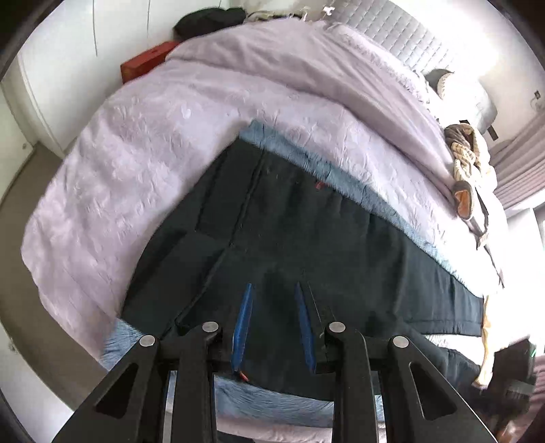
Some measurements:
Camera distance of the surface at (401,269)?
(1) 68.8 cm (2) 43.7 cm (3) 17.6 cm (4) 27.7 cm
4
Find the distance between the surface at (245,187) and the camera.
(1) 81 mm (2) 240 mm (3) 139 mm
2
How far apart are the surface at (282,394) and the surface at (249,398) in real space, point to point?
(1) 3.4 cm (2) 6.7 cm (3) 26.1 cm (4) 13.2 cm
1
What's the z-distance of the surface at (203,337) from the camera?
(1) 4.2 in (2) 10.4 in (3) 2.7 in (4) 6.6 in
3
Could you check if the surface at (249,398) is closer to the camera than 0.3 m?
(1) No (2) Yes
2
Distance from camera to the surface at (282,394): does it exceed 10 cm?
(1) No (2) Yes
2
